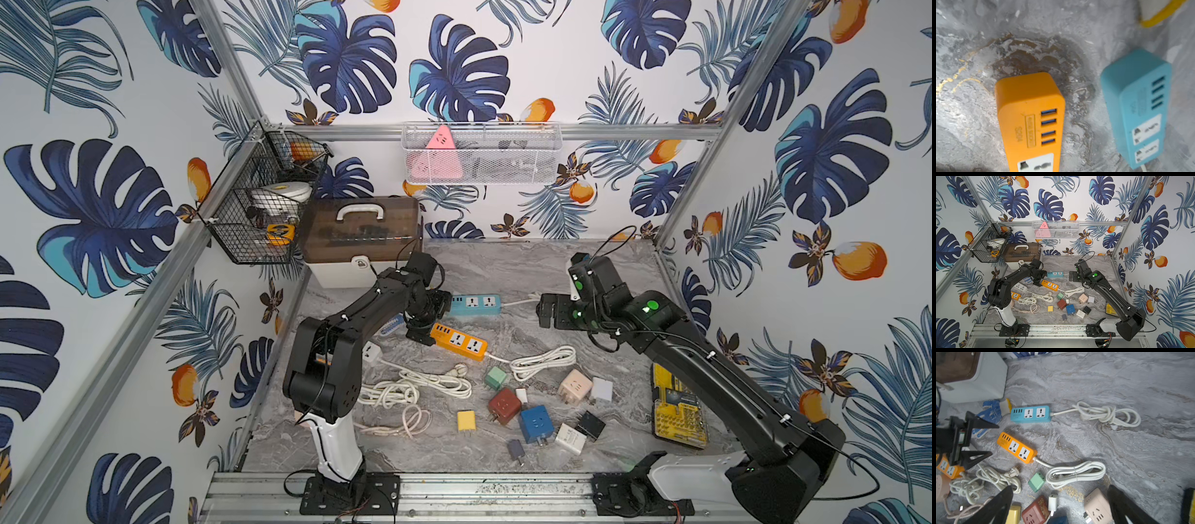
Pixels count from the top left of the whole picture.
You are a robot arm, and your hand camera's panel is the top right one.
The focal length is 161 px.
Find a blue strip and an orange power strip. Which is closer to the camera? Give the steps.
Blue strip: pixel (1140, 108), depth ~ 15.0 cm
Orange power strip: pixel (1030, 138), depth ~ 12.6 cm
Compare the depths: 12.6 < 15.0
Answer: orange power strip
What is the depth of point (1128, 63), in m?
0.143
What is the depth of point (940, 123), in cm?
13.2
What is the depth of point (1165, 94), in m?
0.149
